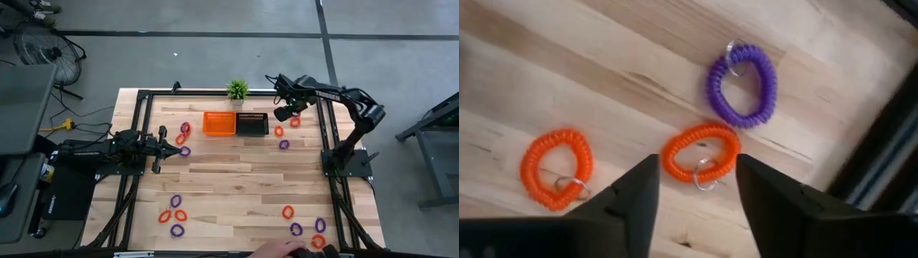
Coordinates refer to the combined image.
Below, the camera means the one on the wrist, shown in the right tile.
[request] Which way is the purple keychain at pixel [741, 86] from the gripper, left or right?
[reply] Right.
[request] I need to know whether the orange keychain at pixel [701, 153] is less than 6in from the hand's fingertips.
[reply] Yes.
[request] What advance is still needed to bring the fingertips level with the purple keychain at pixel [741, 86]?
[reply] 3.0in.
